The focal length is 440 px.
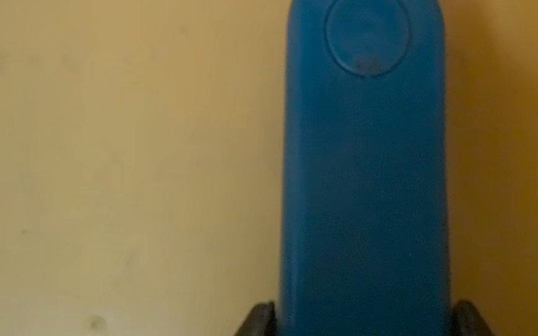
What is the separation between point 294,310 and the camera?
8.3 centimetres

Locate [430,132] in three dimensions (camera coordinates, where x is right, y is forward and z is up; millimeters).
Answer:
(30, 76, 6)

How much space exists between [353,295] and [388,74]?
3.7 centimetres

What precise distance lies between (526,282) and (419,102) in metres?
0.06

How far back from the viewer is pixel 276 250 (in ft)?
0.36

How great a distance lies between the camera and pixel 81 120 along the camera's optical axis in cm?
11.4

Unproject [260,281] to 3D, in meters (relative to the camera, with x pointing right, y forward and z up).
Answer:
(-0.001, 0.111, -0.024)

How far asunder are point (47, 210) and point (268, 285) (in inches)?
2.10

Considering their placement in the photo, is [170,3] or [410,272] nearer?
[410,272]

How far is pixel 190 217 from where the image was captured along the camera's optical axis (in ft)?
0.37

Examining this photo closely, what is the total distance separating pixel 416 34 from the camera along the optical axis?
7.5 cm

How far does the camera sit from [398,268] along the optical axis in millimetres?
78

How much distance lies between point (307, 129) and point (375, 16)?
0.02m

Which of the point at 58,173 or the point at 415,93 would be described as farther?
the point at 58,173

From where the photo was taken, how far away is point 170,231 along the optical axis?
0.11 meters

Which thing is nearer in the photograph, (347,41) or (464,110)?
(347,41)

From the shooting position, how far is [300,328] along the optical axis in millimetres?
82

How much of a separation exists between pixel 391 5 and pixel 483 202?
0.05 m

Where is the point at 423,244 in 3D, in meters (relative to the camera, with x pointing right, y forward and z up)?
(0.028, 0.077, -0.013)

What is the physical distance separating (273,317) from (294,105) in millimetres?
41

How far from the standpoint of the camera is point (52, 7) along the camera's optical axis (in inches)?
4.44
